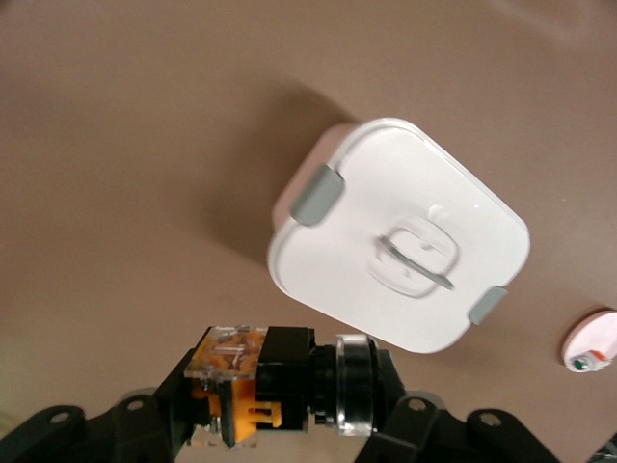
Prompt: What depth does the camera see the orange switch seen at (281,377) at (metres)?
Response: The orange switch seen at (281,377) is at a depth of 0.120 meters.

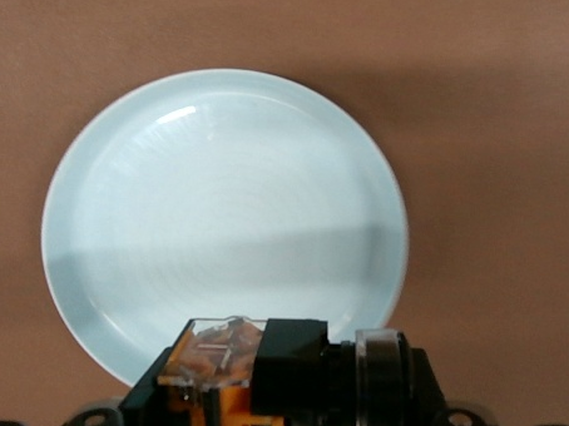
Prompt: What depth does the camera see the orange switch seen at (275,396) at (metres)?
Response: The orange switch seen at (275,396) is at a depth of 0.121 meters.

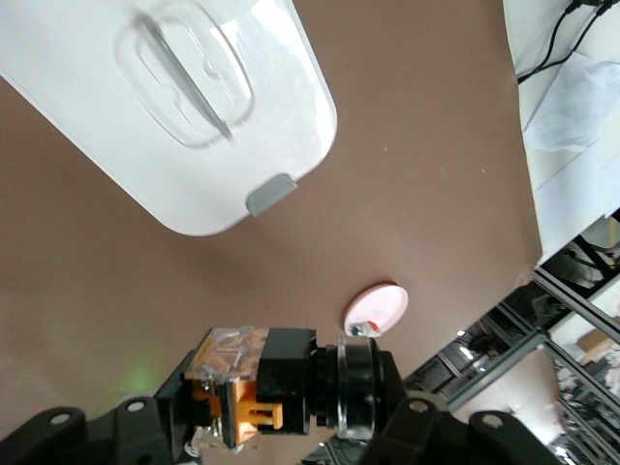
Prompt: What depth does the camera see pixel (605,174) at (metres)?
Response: Pixel (605,174) is at a depth of 1.082 meters.

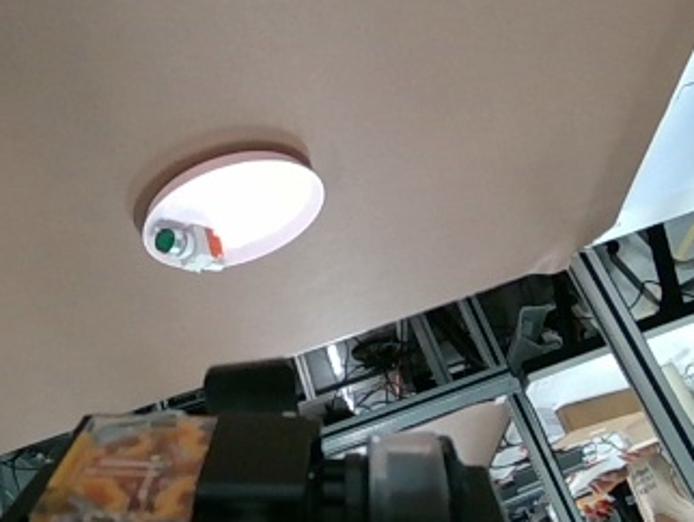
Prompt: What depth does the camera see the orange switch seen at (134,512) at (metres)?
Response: The orange switch seen at (134,512) is at a depth of 0.124 meters.

